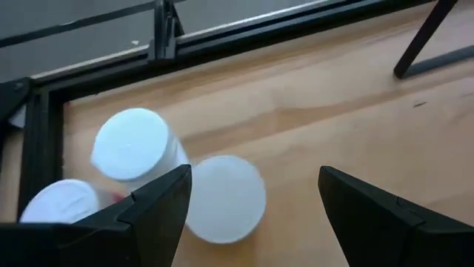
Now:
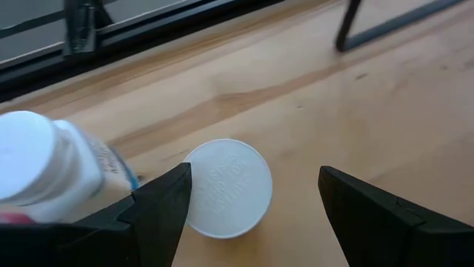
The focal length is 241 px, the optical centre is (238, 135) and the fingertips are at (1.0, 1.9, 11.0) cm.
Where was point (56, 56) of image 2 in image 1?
[142, 60]
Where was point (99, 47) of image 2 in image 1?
[177, 54]
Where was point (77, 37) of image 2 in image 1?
[162, 44]
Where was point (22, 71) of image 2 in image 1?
[112, 70]
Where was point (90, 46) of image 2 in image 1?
[171, 53]
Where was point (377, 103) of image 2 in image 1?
[434, 132]
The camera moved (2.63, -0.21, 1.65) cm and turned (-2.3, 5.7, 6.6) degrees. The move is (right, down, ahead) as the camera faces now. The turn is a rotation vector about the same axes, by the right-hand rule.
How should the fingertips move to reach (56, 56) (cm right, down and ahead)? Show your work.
Match in image 1: (142, 60)
Lens distortion: small
Without the rotation = (142, 60) rotated by (2.3, -5.7, -6.6) degrees = (102, 59)
Disparity in x = 102 - 56 = 46 px
Pixels from centre = 102 - 238 = -136 px
Depth = (focal length × move right - pixels from centre × move ahead) / disparity = (241 × 2.63 - (-136) × 1.65) / 46 = (633.83 - (-224.4)) / 46 = 858.23 / 46 = 18.7 cm
Right of the camera ≈ -14.4 cm
Down from the camera ≈ -6.2 cm
Offset = (right, down, depth) - fingertips = (-14.4, -6.2, 18.7) - (1.0, 1.9, 11.0) = (-15.4, -8.1, 7.7) cm
Between the fingers? no
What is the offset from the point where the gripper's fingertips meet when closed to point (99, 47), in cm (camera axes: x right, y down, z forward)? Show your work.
Match in image 1: (177, 54)
Lens distortion: small
Without the rotation = (177, 54) rotated by (2.3, -5.7, -6.6) degrees = (140, 50)
Disparity in x = 140 - 99 = 41 px
Pixels from centre = 140 - 238 = -98 px
Depth = (focal length × move right - pixels from centre × move ahead) / disparity = (241 × 2.63 - (-98) × 1.65) / 41 = (633.83 - (-161.7)) / 41 = 795.53 / 41 = 19.4 cm
Right of the camera ≈ -11.3 cm
Down from the camera ≈ -7.2 cm
Offset = (right, down, depth) - fingertips = (-11.3, -7.2, 19.4) - (1.0, 1.9, 11.0) = (-12.3, -9.1, 8.4) cm
Between the fingers? no
